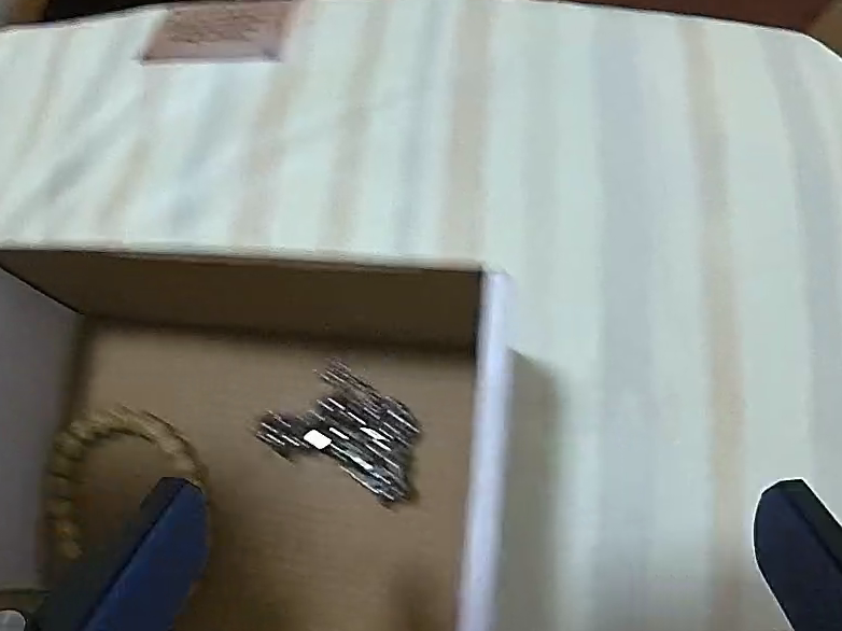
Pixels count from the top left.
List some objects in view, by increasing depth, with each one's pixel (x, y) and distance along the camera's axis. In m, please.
- beige braided ring: [70, 447]; 0.216 m
- silver metal chain: [374, 436]; 0.217 m

